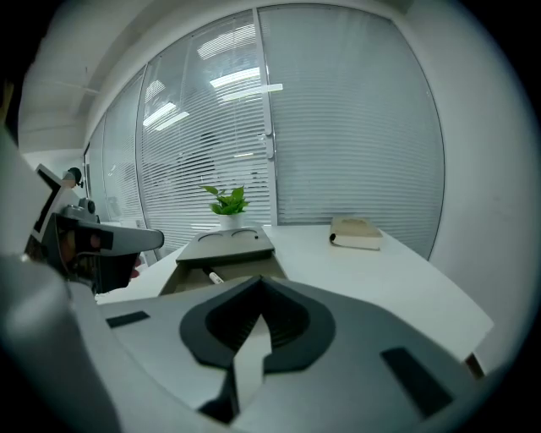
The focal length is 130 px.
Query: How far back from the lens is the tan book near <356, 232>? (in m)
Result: 0.345 meters
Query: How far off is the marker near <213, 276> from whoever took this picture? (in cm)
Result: 24.4 centimeters
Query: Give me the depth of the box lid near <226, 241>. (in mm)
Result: 351 millimeters
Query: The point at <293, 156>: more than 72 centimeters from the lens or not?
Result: no
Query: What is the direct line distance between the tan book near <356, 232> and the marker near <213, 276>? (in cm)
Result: 40.9 centimeters
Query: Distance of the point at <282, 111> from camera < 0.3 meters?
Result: no
